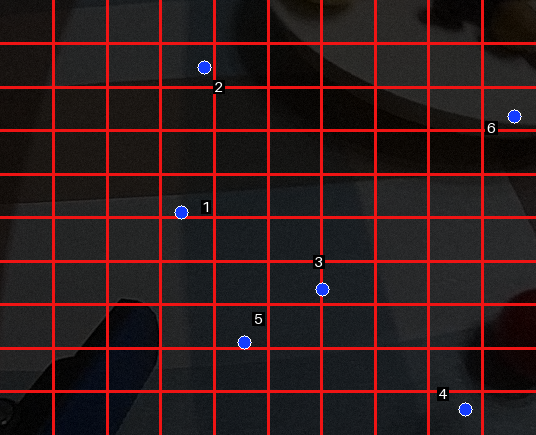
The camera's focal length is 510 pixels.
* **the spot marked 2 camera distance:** 225 mm
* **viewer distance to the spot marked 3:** 166 mm
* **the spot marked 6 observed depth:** 209 mm
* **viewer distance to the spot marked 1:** 181 mm
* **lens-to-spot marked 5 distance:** 155 mm
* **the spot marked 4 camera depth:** 142 mm
